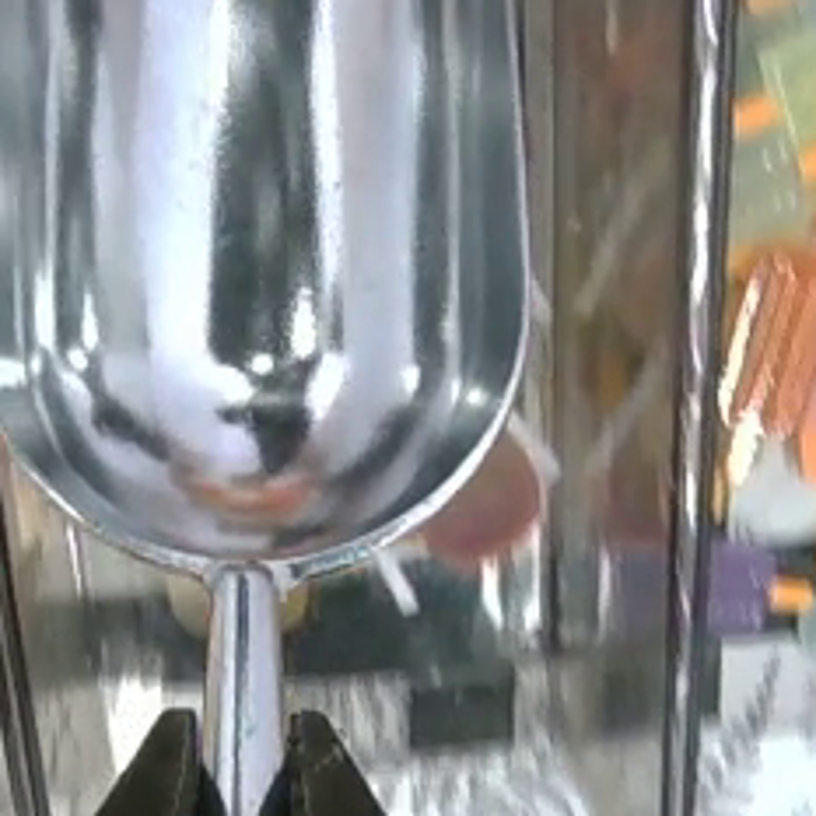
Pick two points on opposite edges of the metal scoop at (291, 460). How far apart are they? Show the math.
Real size ≈ 4.1 cm
Opposite edges: (19, 460), (478, 460)
Size in pixels = 478 − 19 = 459 px
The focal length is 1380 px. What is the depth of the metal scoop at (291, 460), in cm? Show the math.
Depth = focal length × real size ÷ size in pixels = 1380 × 4.1 ÷ 459 = 12.3 cm
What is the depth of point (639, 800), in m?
0.243
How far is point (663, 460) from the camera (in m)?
0.216
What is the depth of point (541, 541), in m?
0.223
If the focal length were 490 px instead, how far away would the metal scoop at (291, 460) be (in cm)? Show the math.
Depth = focal length × real size ÷ size in pixels = 490 × 4.1 ÷ 459 = 4.4 cm
